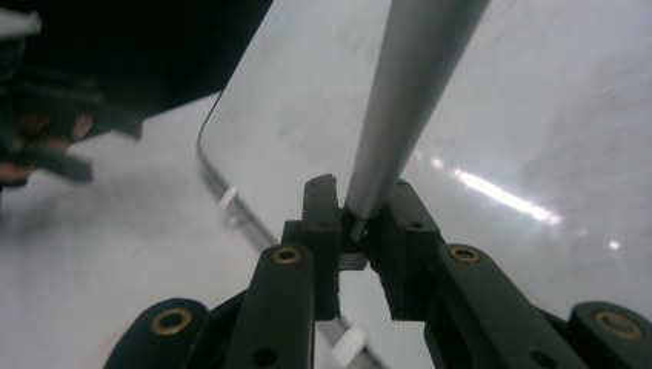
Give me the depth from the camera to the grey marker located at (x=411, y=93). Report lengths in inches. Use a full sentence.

The camera is 2.1 inches from the grey marker located at (x=411, y=93).

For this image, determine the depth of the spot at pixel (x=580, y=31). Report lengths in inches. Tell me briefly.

Roughly 6.2 inches from the viewpoint.

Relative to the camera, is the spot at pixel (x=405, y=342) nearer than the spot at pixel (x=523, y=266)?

no

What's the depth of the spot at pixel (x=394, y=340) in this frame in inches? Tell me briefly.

The depth is 6.7 inches.

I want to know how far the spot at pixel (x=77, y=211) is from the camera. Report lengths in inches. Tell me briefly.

I'd estimate 14.1 inches.

